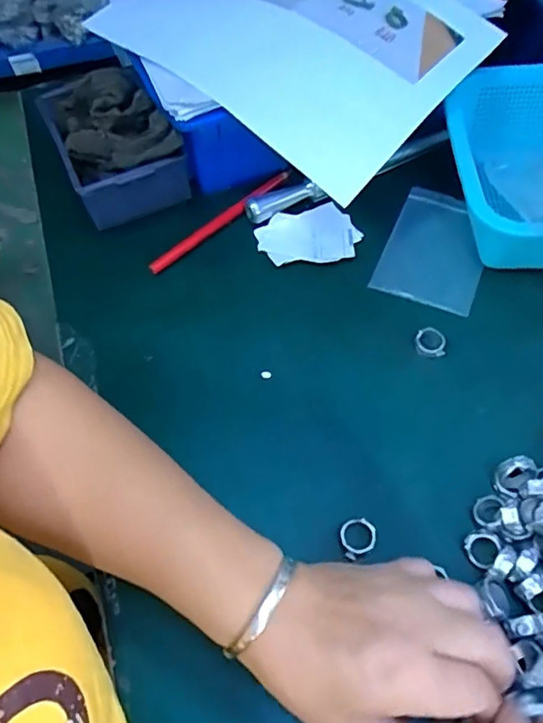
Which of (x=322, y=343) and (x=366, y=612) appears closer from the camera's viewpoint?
(x=366, y=612)

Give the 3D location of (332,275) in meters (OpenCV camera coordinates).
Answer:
(0.049, -0.070, 0.448)

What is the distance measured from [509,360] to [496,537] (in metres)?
0.137

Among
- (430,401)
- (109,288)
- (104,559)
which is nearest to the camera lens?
(104,559)

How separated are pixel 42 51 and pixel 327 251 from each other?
234.5 cm

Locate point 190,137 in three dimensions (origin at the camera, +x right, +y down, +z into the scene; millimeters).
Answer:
(-64, -178, 439)

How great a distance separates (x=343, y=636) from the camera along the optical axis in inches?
9.96

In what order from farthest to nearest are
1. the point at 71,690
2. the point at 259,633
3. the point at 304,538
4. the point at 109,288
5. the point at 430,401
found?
the point at 109,288
the point at 430,401
the point at 304,538
the point at 259,633
the point at 71,690

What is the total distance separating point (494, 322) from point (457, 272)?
0.173ft

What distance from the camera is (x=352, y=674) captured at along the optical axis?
9.66 inches

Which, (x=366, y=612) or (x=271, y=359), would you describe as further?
(x=271, y=359)

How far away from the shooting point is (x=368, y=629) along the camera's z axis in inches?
10.03

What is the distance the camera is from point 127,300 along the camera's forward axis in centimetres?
45.2

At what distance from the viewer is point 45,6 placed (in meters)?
2.352

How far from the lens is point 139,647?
0.313 meters

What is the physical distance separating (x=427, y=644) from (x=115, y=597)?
18.0 centimetres

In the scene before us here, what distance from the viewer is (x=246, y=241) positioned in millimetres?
465

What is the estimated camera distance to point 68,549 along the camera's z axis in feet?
0.942

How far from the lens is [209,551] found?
0.922ft

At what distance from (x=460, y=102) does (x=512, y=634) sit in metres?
0.380

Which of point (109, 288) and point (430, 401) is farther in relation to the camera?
point (109, 288)

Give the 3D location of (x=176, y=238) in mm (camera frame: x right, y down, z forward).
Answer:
(-80, -104, 466)

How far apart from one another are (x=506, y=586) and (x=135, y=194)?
1.297 ft
